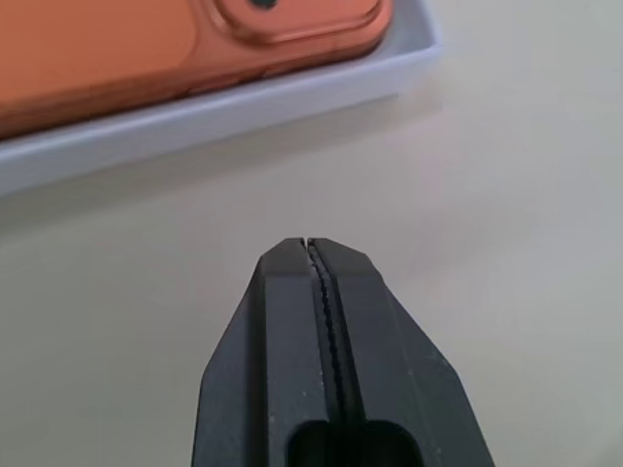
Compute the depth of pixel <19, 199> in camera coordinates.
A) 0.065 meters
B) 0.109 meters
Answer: B
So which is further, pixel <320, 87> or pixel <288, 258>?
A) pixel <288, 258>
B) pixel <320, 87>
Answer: B
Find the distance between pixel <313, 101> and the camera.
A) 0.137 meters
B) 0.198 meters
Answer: A
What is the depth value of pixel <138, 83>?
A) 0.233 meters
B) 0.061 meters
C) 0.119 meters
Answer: C
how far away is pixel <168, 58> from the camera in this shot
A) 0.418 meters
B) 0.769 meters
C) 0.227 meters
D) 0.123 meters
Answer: D
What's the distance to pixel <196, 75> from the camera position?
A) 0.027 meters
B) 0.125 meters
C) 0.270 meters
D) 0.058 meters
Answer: B
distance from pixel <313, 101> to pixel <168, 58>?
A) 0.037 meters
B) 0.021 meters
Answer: A
